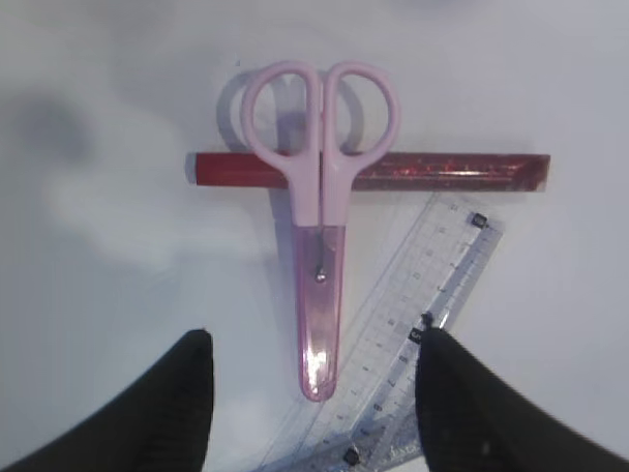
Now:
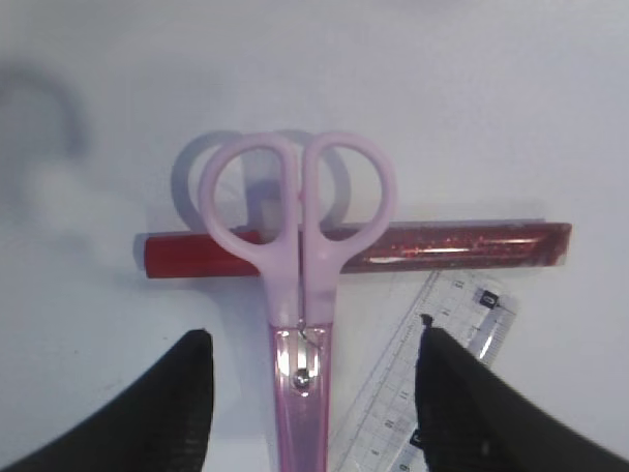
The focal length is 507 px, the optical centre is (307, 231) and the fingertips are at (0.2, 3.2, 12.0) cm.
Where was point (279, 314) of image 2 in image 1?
[302, 216]
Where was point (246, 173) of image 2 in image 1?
[278, 105]
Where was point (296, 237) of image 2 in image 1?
[317, 153]
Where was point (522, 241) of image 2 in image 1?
[508, 167]
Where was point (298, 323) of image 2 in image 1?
[317, 225]
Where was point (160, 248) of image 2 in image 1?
[208, 160]
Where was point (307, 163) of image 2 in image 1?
[328, 86]
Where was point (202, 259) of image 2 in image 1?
[240, 169]
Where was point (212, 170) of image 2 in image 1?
[252, 91]
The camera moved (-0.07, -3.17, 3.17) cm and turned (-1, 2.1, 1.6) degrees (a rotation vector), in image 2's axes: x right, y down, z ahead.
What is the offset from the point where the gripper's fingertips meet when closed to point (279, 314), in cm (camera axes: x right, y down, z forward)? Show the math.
In image 1: (302, 216)
Lens distortion: small
Corrected for the turn = (302, 216) rotated by (1, -2.1, -1.6) degrees = (283, 208)
Shift in y = 208 − 314 = -106 px
Pixels from centre = 208 − 231 = -23 px
Depth = (focal length × move down − pixels from centre × move ahead) ÷ shift = (507 × (-3.17) − (-23) × 3.17) ÷ (-106) = (-1607.19 − (-72.91)) ÷ (-106) = -1534.28 ÷ (-106) = 14.5 cm
Right of the camera = (x − centre x) × depth ÷ focal length = (279 − 307) × 14.5 ÷ 507 = -0.8 cm
Down from the camera = (y − centre y) × depth ÷ focal length = (314 − 231) × 14.5 ÷ 507 = 2.4 cm
Offset = (right, down, depth) − fingertips = (-0.8, 2.4, 14.5) − (0.2, 3.2, 12.0) = (-1.0, -0.8, 2.5) cm
Between the fingers? no
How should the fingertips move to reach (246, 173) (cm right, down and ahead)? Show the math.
In image 1: (278, 105)
Lens distortion: small
Corrected for the turn = (278, 105) rotated by (1, -2.1, -1.6) degrees = (255, 96)
Shift in y = 96 − 173 = -77 px
Pixels from centre = 96 − 231 = -135 px
Depth = (focal length × move down − pixels from centre × move ahead) ÷ shift = (507 × (-3.17) − (-135) × 3.17) ÷ (-77) = (-1607.19 − (-427.95)) ÷ (-77) = -1179.24 ÷ (-77) = 15.3 cm
Right of the camera = (x − centre x) × depth ÷ focal length = (246 − 307) × 15.3 ÷ 507 = -1.8 cm
Down from the camera = (y − centre y) × depth ÷ focal length = (173 − 231) × 15.3 ÷ 507 = -1.8 cm
Offset = (right, down, depth) − fingertips = (-1.8, -1.8, 15.3) − (0.2, 3.2, 12.0) = (-2.0, -5.0, 3.3) cm
Between the fingers? no
